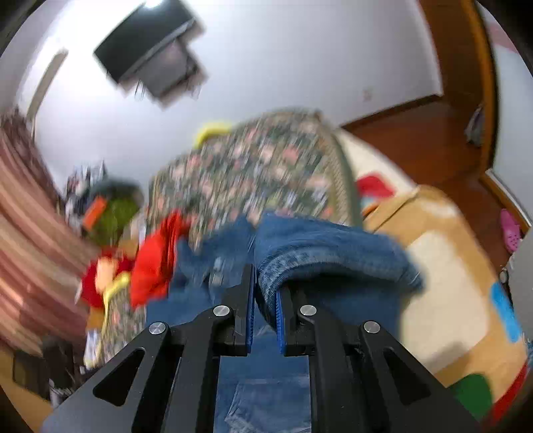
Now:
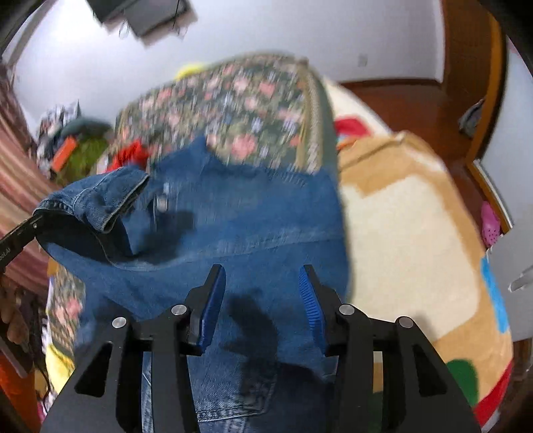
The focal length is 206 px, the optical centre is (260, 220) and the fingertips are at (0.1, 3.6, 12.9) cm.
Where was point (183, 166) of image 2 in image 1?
[233, 245]
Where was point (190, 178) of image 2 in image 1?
[240, 255]
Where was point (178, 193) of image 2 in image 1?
[230, 269]
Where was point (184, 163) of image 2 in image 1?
[233, 243]
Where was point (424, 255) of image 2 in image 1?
[441, 299]
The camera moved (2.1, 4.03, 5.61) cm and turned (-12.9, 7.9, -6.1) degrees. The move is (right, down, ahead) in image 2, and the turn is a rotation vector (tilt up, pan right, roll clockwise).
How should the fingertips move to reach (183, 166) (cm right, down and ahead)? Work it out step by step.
In image 1: (233, 245)
Lens distortion: too large to triangulate
Estimated depth ≈ 31.0 cm
Right of the camera ≈ -12.4 cm
Down from the camera ≈ -8.8 cm
From the fingertips = (right, down, depth) - fingertips = (-12.4, -8.8, 31.0) - (0.1, 3.6, 12.9) = (-12.5, -12.4, 18.1) cm
Between the fingers? no
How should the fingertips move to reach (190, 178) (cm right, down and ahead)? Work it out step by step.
In image 1: (240, 255)
Lens distortion: too large to triangulate
Estimated depth ≈ 30.2 cm
Right of the camera ≈ -10.8 cm
Down from the camera ≈ -6.6 cm
From the fingertips = (right, down, depth) - fingertips = (-10.8, -6.6, 30.2) - (0.1, 3.6, 12.9) = (-10.9, -10.2, 17.3) cm
Between the fingers? no
